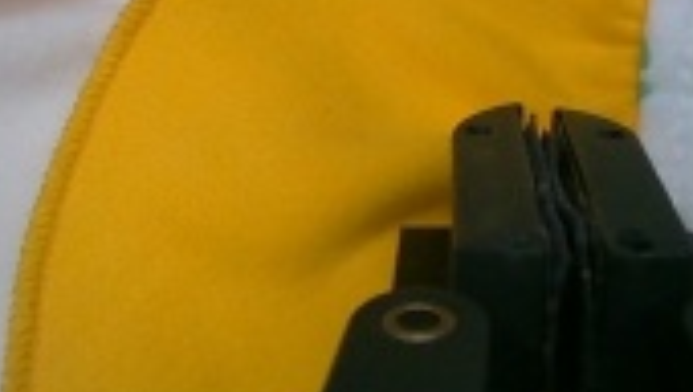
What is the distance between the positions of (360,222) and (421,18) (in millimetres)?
26

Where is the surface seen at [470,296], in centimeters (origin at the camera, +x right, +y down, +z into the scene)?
(1.1, 0.8, 7.5)

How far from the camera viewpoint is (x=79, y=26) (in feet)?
0.444

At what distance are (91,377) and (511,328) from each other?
0.044 m

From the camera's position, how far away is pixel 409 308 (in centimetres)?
7.3

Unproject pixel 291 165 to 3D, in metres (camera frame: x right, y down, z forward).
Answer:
(-0.006, -0.003, 0.099)

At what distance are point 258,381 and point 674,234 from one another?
0.146 feet

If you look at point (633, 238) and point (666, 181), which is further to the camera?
point (666, 181)

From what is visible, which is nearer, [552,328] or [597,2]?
[552,328]

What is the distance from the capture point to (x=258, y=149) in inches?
3.90

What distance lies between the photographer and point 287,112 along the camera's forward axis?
101mm

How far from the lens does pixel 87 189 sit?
0.329 ft

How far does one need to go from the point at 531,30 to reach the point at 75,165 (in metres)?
0.055

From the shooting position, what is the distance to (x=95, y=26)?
0.443 ft

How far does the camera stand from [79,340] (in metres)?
0.095

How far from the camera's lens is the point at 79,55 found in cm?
13.3

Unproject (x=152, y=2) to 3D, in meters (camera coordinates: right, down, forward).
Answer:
(-0.022, -0.023, 0.105)

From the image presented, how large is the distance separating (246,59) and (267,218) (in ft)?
0.063

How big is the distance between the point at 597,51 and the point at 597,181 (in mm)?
29

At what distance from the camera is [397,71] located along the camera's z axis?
103mm

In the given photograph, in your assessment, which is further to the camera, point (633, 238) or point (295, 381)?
point (295, 381)
